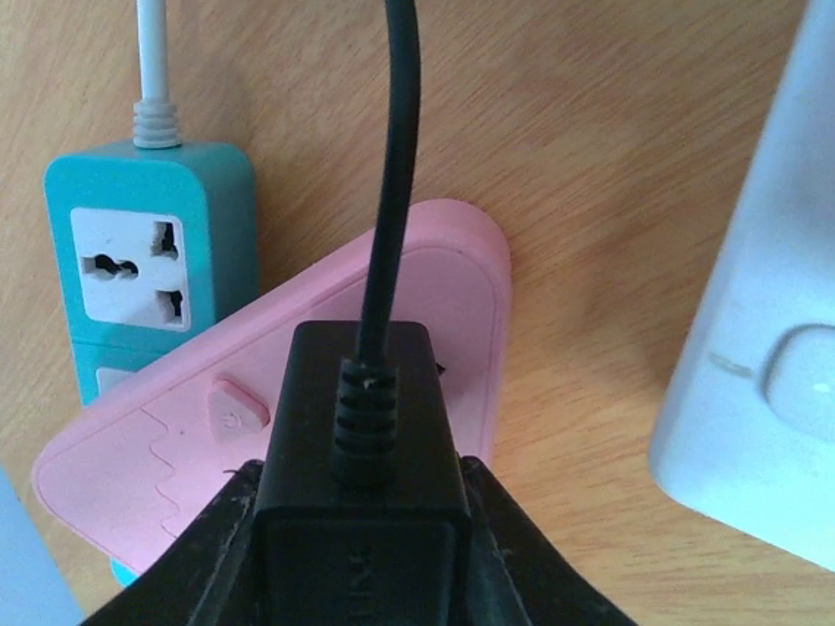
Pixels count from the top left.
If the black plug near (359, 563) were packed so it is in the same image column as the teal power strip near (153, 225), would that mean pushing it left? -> yes
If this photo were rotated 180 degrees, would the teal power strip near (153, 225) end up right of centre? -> yes
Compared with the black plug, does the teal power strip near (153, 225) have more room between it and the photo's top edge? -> no
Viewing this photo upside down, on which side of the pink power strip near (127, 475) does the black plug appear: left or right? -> left
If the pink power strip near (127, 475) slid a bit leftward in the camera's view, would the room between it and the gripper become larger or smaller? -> larger
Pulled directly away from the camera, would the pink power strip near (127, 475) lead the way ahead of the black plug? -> yes
